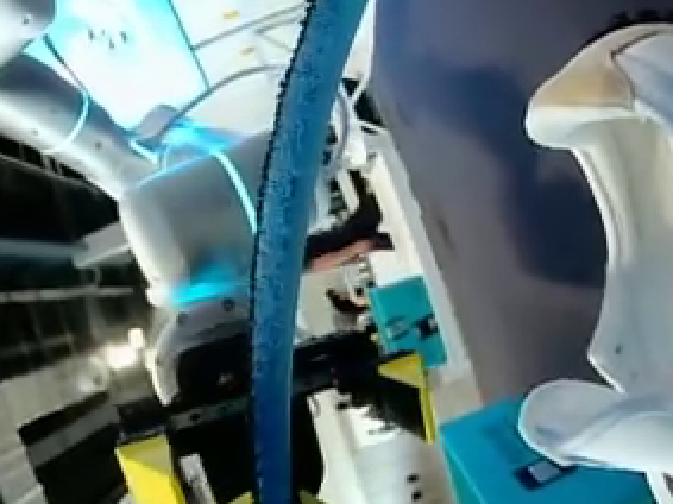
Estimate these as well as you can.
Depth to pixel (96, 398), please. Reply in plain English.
About 6.33 m from the camera.
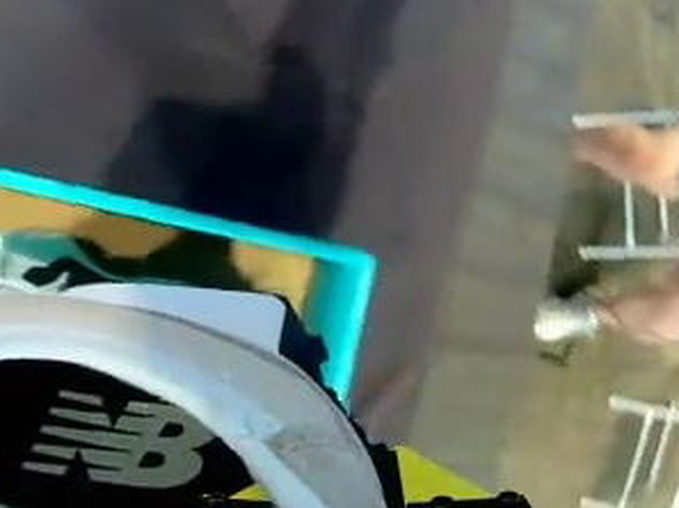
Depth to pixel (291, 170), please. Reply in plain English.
About 0.42 m from the camera.
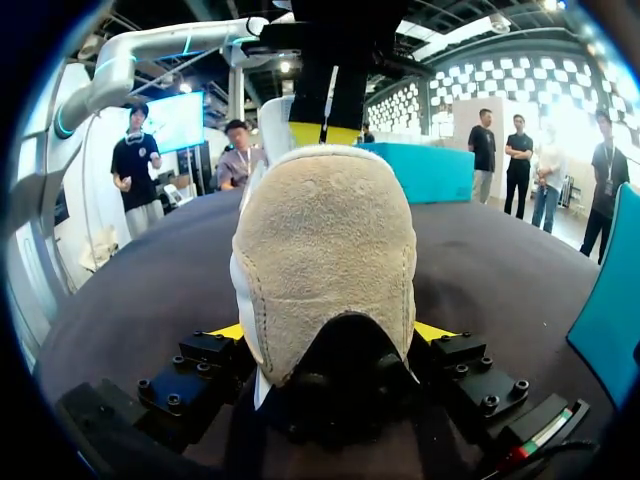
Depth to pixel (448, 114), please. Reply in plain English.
About 4.31 m from the camera.
